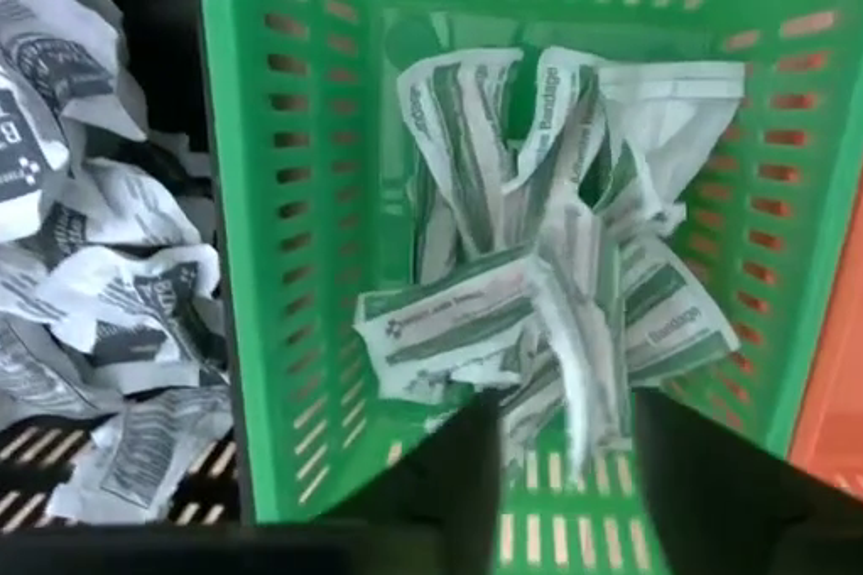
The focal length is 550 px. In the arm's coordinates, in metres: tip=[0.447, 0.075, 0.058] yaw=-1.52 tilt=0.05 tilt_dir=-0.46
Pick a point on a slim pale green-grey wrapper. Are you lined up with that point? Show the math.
Slim pale green-grey wrapper: at (564, 340)
Spot straight below the gripper: (561, 389)
Error right in the image ≈ 0.001 m
Error up in the image ≈ 0.010 m
Image right, in the arm's axes = (cos(yaw), sin(yaw)) = (cos(-1.52), sin(-1.52)) = (0.051, -0.999)
Image up, in the arm's axes = (-sin(yaw), cos(yaw)) = (0.999, 0.051)
Move = error right * image right + error up * image up = 0.001 * (0.051, -0.999) + 0.010 * (0.999, 0.051) = (0.010, 0.000) m
Goal = tip + move = (0.447, 0.075) + (0.010, 0.000) = (0.457, 0.075) m
Length of the move = sqrt(0.010^2 + 0.000^2) = 0.010 m
Lined up (within 0.02 m)? 0.010 < 0.02, so yes
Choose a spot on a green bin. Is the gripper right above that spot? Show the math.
Green bin: at (276, 254)
Spot straight below the gripper: (561, 389)
Error right in the image ≈ -0.057 m
Error up in the image ≈ 0.029 m
Image right, in the arm's axes = (cos(yaw), sin(yaw)) = (cos(-1.52), sin(-1.52)) = (0.051, -0.999)
Image up, in the arm's axes = (-sin(yaw), cos(yaw)) = (0.999, 0.051)
Move = error right * image right + error up * image up = -0.057 * (0.051, -0.999) + 0.029 * (0.999, 0.051) = (0.026, 0.058) m
Goal = tip + move = (0.447, 0.075) + (0.026, 0.058) = (0.473, 0.133) m
Length of the move = sqrt(0.026^2 + 0.058^2) = 0.064 m
Lined up (within 0.02 m)? 0.064 >= 0.02, so no
